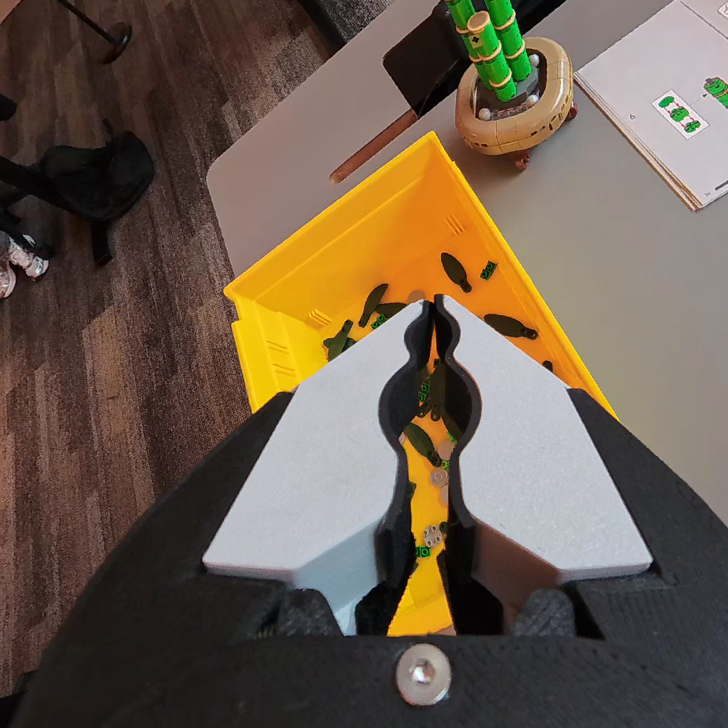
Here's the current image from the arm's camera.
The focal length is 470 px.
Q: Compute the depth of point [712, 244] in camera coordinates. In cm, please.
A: I'd say 29.9 centimeters.
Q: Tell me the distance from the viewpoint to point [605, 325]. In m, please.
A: Point [605, 325] sits about 0.329 meters away.
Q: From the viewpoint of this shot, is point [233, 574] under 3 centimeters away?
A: no
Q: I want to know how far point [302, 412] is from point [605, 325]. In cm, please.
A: That's roughly 30.6 centimeters.
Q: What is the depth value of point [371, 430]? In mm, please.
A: 88 millimeters, roughly.
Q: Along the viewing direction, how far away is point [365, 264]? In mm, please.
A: About 422 millimeters.
